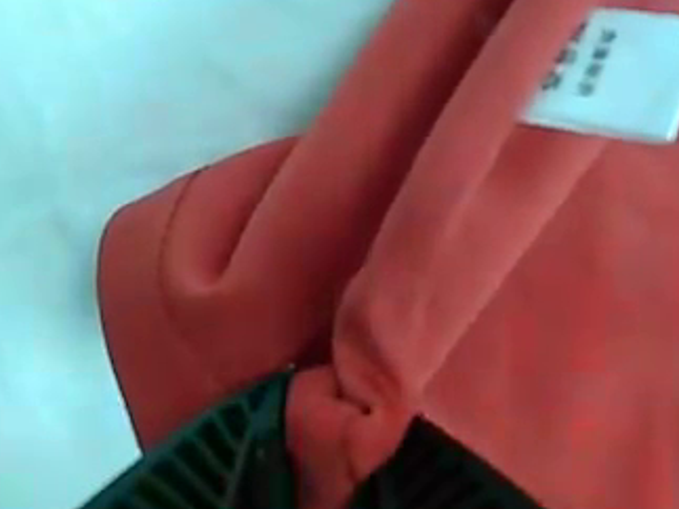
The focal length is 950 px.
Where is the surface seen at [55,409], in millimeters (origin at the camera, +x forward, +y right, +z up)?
(172, -51, -28)

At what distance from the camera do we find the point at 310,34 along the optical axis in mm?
147

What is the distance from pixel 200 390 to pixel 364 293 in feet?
0.10

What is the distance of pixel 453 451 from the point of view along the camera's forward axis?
0.376ft

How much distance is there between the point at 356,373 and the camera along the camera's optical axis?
0.12 meters

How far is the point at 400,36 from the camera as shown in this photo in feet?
0.43

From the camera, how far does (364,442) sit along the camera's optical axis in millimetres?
118

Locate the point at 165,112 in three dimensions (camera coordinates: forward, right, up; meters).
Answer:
(0.150, -0.027, 0.022)

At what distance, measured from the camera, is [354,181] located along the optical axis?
13.3 centimetres

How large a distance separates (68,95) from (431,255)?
62mm

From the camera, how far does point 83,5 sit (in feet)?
0.47

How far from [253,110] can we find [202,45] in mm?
13

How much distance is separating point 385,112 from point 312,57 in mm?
22

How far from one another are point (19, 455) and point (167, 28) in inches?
3.31

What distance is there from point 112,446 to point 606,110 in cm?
10.6

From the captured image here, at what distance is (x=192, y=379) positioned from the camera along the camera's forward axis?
139mm

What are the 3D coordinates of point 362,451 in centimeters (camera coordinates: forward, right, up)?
(11.8, 0.3, -2.4)

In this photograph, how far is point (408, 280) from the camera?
0.13 metres
